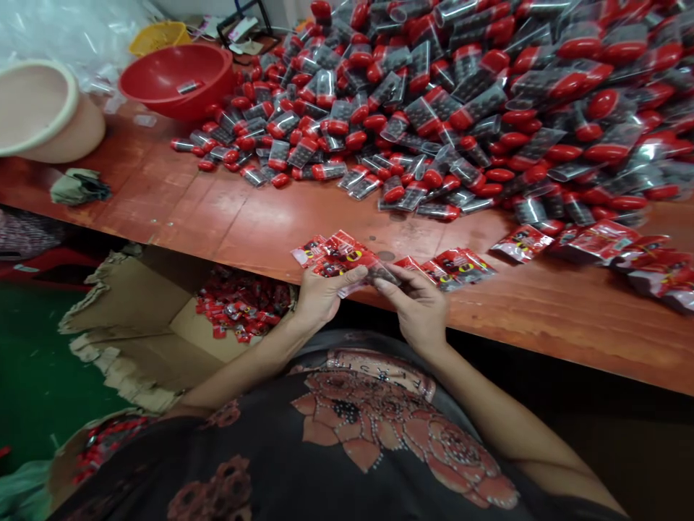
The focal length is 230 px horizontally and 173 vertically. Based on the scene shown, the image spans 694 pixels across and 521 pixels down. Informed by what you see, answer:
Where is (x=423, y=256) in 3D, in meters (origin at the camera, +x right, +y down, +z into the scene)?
(0.130, -0.009, 0.411)

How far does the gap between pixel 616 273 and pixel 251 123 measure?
29.60 inches

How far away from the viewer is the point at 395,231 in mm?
424

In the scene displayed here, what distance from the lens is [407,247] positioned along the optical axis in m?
0.415

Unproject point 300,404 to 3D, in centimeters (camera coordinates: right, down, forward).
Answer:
(-3.9, 15.7, 18.4)

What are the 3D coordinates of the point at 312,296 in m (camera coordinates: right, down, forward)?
(-0.043, 0.059, 0.274)

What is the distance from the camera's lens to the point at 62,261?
32.28 inches

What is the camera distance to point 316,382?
0.223 m

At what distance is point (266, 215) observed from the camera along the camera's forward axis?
452 mm

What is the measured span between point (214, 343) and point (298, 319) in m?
0.695

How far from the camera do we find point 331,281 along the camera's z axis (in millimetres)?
276

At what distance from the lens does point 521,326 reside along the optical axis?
14.75 inches

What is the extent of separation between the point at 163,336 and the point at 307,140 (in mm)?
904

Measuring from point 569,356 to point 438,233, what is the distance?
295mm

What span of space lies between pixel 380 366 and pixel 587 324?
0.326 m

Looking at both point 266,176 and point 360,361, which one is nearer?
point 360,361

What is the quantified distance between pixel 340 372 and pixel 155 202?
604 mm

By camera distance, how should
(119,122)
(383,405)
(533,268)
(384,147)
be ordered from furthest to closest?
(119,122) → (384,147) → (533,268) → (383,405)

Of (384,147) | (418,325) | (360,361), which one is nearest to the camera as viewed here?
(418,325)

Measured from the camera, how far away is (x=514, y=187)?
0.400 metres

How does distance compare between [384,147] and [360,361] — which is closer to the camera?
[360,361]

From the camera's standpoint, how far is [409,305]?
270mm
